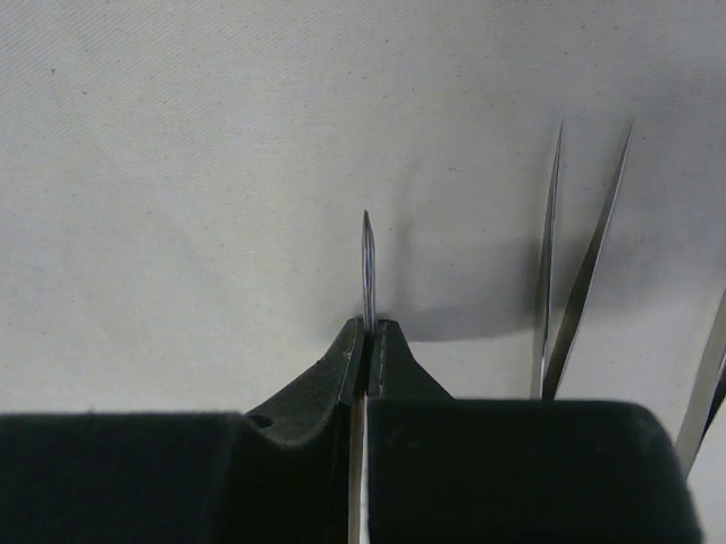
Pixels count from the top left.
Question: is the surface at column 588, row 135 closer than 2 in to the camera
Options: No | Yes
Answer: No

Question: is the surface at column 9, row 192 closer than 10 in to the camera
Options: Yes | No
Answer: Yes

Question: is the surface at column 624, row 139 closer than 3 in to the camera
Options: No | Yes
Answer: No

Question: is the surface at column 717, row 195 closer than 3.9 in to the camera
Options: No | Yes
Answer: No

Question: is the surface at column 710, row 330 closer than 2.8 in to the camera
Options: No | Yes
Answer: No

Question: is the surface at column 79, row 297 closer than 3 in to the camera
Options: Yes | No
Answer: No

